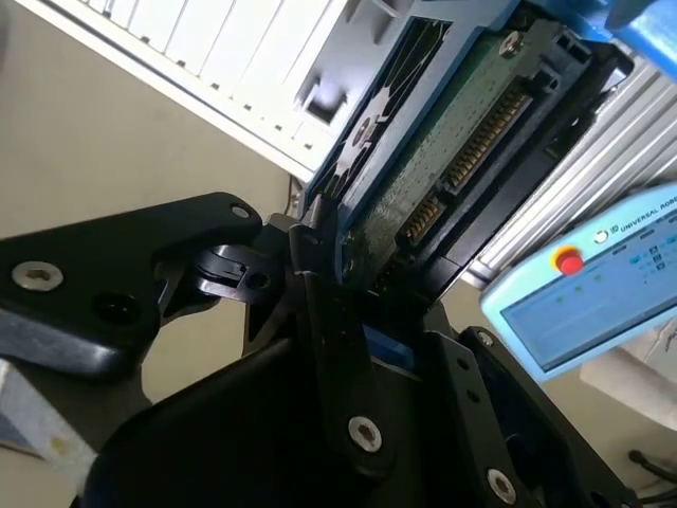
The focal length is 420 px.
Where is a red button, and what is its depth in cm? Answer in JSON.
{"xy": [569, 261], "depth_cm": 50.9}
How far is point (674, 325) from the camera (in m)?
0.781
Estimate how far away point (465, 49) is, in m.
0.109
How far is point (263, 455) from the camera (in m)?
0.065
